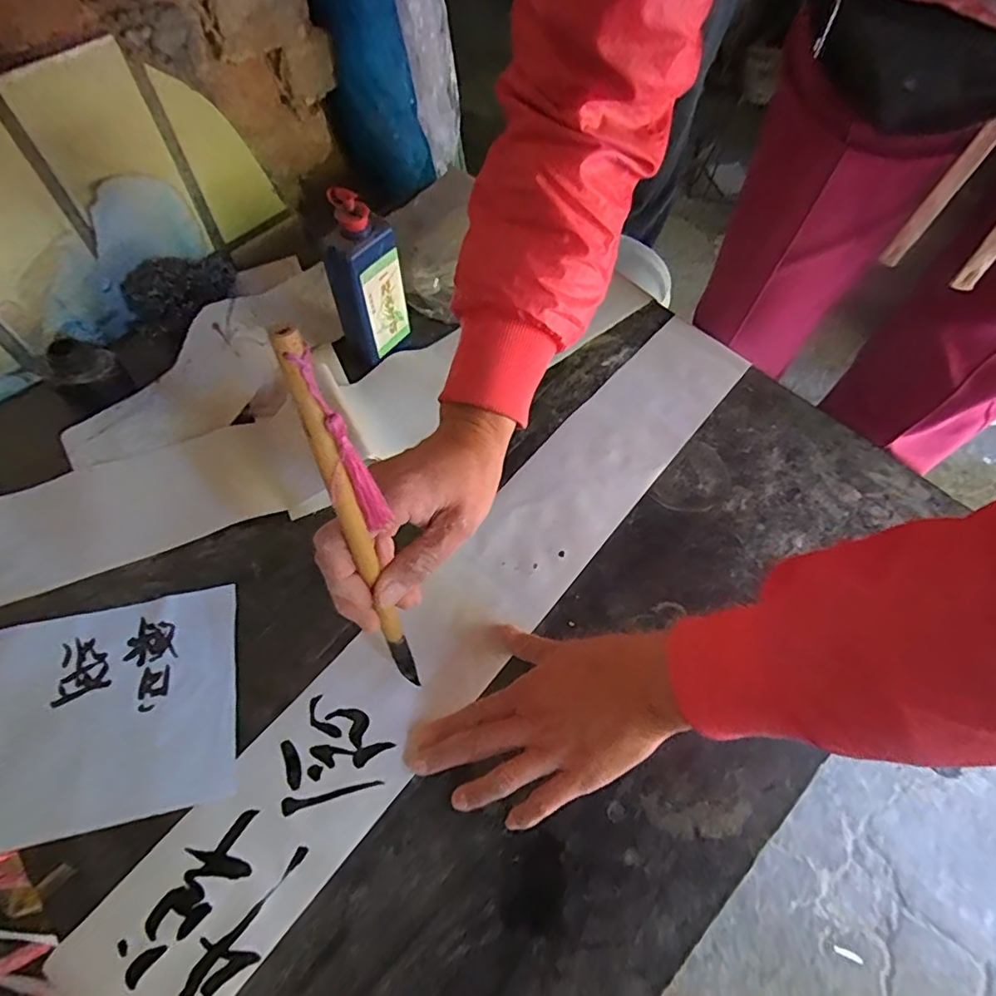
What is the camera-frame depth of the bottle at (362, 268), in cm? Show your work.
Edges: (340, 186), (375, 366)
Physical size across the view ≈ 15.8 cm
Size in the image = √((375 − 340)² + (366 − 186)²) = 183 px
Focal length ≈ 560 px
Depth = focal length × physical size / size in the image = 560 × 15.8 / 183 = 48.3 cm
